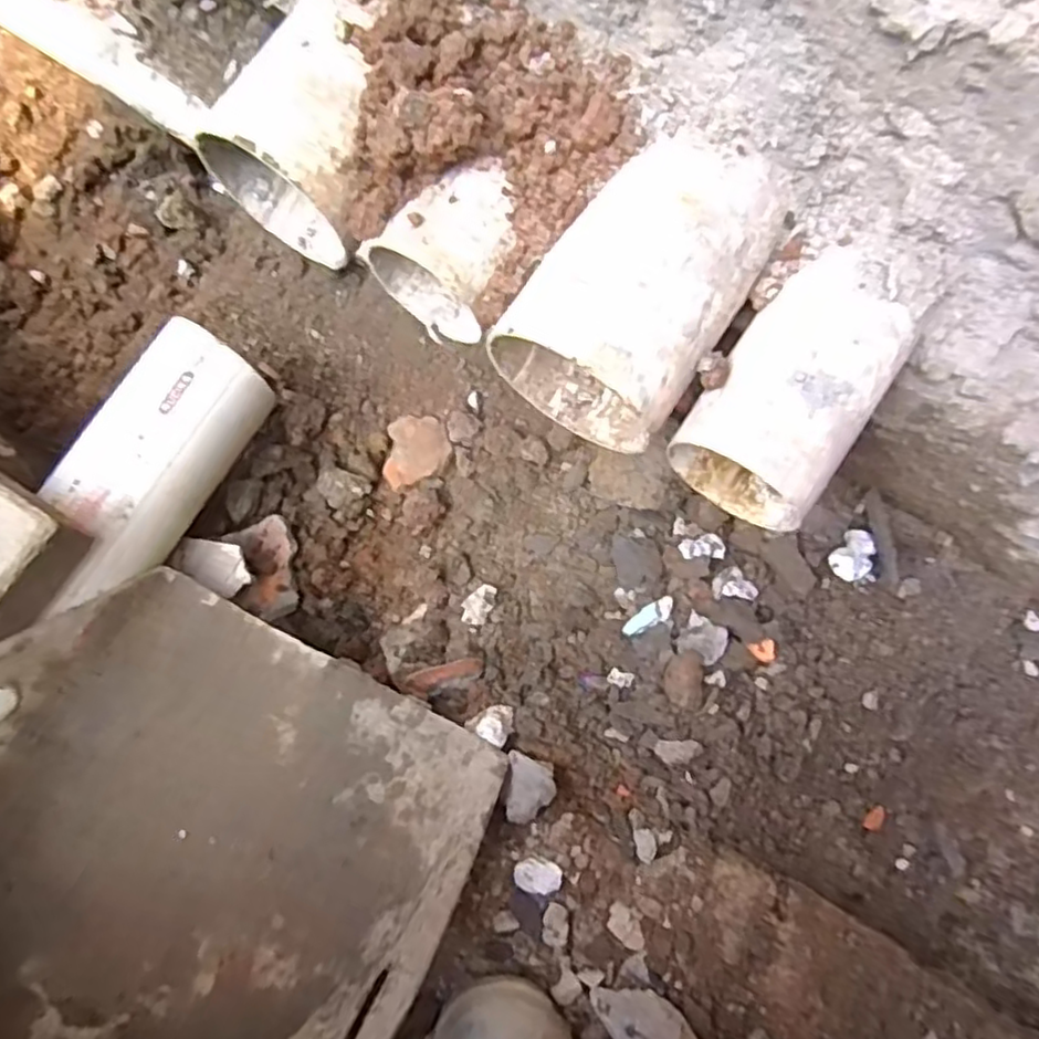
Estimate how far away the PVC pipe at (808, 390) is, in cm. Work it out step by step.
Endpoints: (898, 257), (730, 514)
Real size ≈ 18.7 cm
Apparent size = sqrt((898 - 730)^2 + (514 - 257)^2) = 307 px
Focal length ≈ 740 px
Depth = focal length * real size / apparent size = 740 * 18.7 / 307 = 45.1 cm
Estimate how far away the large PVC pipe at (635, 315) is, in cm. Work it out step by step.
Endpoints: (734, 153), (554, 422)
Real size ≈ 19.8 cm
Apparent size = sqrt((734 - 554)^2 + (422 - 153)^2) = 324 px
Depth = focal length * real size / apparent size = 740 * 19.8 / 324 = 45.2 cm
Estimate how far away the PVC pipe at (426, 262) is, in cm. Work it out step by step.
Endpoints: (380, 286), (505, 170)
Real size ≈ 11.0 cm
Apparent size = sqrt((505 - 380)^2 + (286 - 170)^2) = 171 px
Depth = focal length * real size / apparent size = 740 * 11.0 / 171 = 47.6 cm
